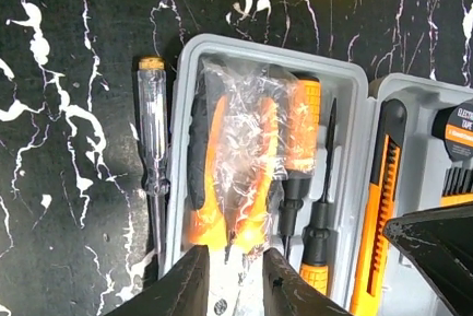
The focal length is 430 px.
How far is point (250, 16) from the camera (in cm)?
25.0
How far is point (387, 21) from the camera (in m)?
0.290
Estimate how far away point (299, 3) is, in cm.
26.2
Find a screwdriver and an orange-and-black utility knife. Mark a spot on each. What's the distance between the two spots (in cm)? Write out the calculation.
Screwdriver: pixel (152, 67), depth ≈ 21.9 cm
Orange-and-black utility knife: pixel (365, 300), depth ≈ 29.8 cm
Gap across the image ≈ 19.2 cm
Depth gap = 29.8 - 21.9 = 7.9 cm
Total distance = sqrt(gap across the image^2 + depth gap^2) = sqrt(19.2^2 + 7.9^2) = 20.8 cm
